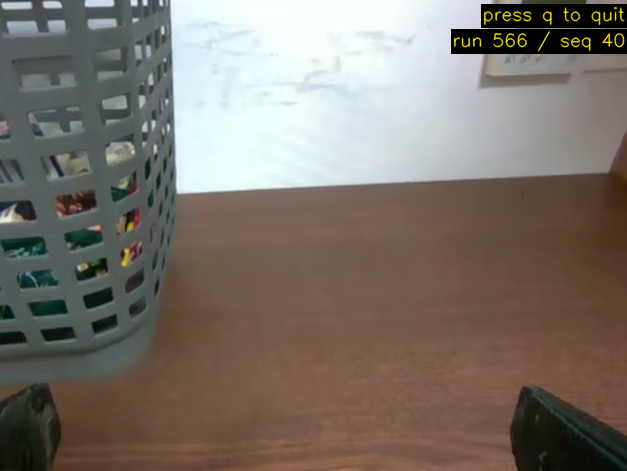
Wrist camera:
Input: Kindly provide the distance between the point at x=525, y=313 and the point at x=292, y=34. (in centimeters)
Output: 38.5
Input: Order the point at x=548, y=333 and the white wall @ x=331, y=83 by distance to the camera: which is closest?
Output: point at x=548, y=333
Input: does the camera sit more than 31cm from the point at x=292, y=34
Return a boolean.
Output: True
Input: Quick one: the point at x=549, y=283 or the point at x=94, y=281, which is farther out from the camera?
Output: point at x=549, y=283
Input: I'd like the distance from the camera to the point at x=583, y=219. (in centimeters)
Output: 55.5
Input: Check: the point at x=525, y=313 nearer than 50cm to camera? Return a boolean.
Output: True
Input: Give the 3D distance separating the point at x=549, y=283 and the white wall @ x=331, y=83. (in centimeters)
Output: 32.9
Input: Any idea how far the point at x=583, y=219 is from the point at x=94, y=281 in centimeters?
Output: 53.2
